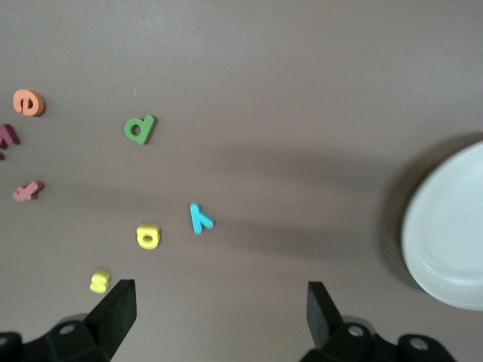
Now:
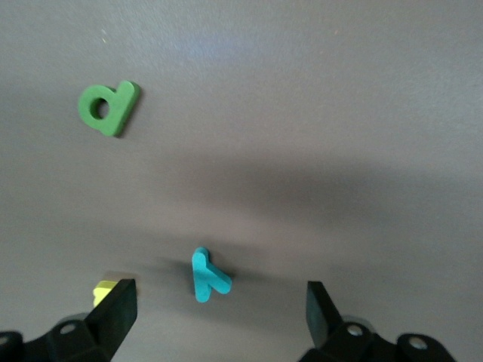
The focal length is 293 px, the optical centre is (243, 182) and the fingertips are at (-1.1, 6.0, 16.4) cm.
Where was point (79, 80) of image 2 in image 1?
[123, 115]
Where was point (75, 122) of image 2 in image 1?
[121, 137]
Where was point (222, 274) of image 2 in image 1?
[208, 217]
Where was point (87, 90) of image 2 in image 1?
[129, 121]
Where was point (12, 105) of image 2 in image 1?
[87, 129]
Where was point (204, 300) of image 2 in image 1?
[198, 233]
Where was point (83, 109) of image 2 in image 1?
[127, 131]
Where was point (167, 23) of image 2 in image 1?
[171, 83]
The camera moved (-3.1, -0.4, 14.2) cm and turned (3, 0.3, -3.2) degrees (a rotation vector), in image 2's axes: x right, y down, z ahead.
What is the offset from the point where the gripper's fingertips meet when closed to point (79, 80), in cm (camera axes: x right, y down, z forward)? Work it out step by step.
In image 1: (123, 115)
Lens distortion: small
Corrected for the turn = (123, 115) rotated by (-3, -0.3, 3.2) degrees = (126, 124)
Disparity in x = 126 - 79 = 47 px
Pixels from centre = 126 - 243 = -117 px
Depth = (focal length × move right - pixels from centre × move ahead) / disparity = (293 × (-3.1) - (-117) × 14.2) / 47 = (-908.3 - (-1661.4)) / 47 = 753.1 / 47 = 16.0 cm
Right of the camera = (x - centre x) × depth / focal length = (79 - 243) × 16.0 / 293 = -9.0 cm
Down from the camera = (y - centre y) × depth / focal length = (80 - 182) × 16.0 / 293 = -5.6 cm
From the fingertips = (right, down, depth) - fingertips = (-9.0, -5.6, 16.0) - (-1.1, 6.0, 16.4) = (-7.9, -11.6, -0.4) cm
Between the fingers? no
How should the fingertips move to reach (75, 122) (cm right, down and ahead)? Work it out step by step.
In image 1: (121, 137)
Lens distortion: small
Corrected for the turn = (121, 137) rotated by (-3, -0.3, 3.2) degrees = (122, 146)
Disparity in x = 122 - 75 = 47 px
Pixels from centre = 122 - 243 = -121 px
Depth = (focal length × move right - pixels from centre × move ahead) / disparity = (293 × (-3.1) - (-121) × 14.2) / 47 = (-908.3 - (-1718.2)) / 47 = 809.9 / 47 = 17.2 cm
Right of the camera = (x - centre x) × depth / focal length = (75 - 243) × 17.2 / 293 = -9.9 cm
Down from the camera = (y - centre y) × depth / focal length = (122 - 182) × 17.2 / 293 = -3.5 cm
From the fingertips = (right, down, depth) - fingertips = (-9.9, -3.5, 17.2) - (-1.1, 6.0, 16.4) = (-8.8, -9.5, 0.8) cm
Between the fingers? no
